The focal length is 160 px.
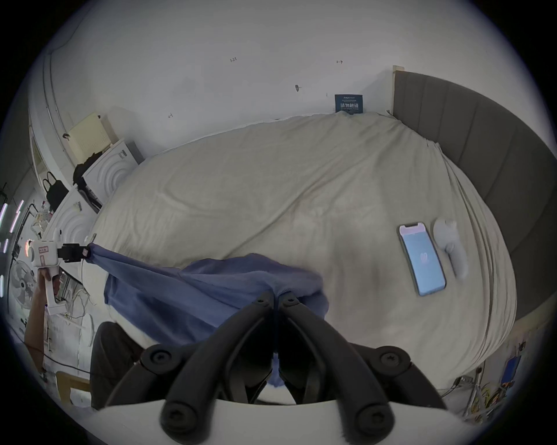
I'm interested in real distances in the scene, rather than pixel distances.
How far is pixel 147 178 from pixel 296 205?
0.93m

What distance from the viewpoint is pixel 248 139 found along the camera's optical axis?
2.297 feet

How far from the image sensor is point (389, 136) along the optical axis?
1.608 ft

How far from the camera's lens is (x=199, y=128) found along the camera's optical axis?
1037 mm

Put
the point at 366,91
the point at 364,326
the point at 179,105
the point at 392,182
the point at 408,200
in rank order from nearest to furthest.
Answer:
the point at 364,326
the point at 408,200
the point at 392,182
the point at 366,91
the point at 179,105

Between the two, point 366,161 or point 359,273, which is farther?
point 366,161

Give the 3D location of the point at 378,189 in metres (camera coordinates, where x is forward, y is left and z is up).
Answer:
(0.346, -0.240, 0.081)

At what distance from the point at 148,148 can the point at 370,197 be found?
1834 mm

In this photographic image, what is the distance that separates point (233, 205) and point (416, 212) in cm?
44.3

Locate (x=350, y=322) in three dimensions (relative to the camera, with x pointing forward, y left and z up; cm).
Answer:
(20.6, -10.9, -15.1)

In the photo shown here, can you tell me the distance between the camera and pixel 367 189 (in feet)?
1.16

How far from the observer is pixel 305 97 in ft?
2.70

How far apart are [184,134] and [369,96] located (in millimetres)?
1378

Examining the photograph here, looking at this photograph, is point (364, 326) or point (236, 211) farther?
point (236, 211)

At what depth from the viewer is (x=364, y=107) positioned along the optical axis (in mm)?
792

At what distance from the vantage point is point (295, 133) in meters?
0.64

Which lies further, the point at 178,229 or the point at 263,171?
the point at 263,171

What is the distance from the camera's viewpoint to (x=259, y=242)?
332mm

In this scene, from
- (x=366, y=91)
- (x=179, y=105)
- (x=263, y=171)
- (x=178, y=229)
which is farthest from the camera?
(x=179, y=105)

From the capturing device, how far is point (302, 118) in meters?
0.78

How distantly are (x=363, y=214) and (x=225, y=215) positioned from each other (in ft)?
1.05

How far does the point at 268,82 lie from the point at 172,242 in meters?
1.02

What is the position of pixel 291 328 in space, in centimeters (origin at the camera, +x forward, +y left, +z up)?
(7.0, -0.7, -5.2)
